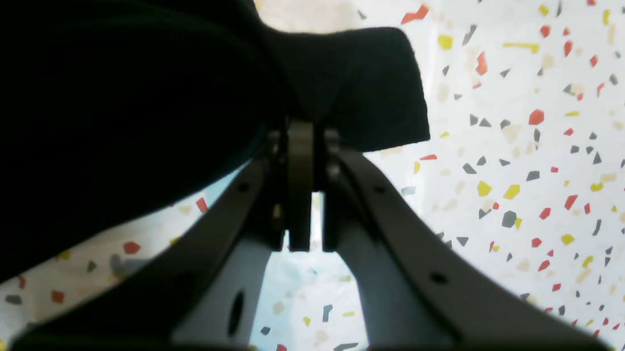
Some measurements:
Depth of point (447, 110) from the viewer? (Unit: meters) 0.221
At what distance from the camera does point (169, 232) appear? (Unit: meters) 0.200
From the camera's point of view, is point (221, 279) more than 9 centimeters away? No.
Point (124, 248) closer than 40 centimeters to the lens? Yes.
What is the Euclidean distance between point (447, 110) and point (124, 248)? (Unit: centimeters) 23.7
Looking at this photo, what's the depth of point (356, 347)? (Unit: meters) 0.247
